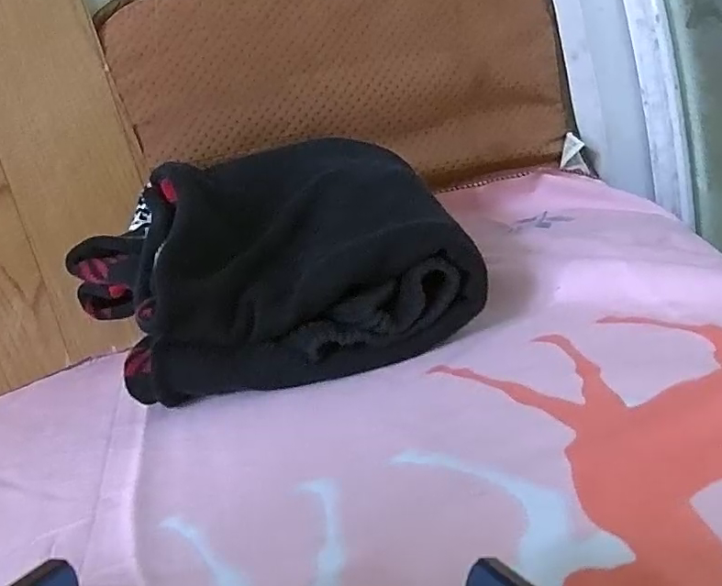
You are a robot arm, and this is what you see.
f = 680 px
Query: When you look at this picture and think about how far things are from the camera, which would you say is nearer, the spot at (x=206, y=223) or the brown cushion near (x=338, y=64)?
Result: spot at (x=206, y=223)
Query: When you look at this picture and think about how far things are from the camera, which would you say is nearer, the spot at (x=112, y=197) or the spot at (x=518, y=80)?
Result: spot at (x=112, y=197)
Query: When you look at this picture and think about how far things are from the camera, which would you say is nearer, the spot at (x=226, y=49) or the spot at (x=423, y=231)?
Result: spot at (x=423, y=231)
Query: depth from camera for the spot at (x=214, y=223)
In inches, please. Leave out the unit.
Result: 11.6
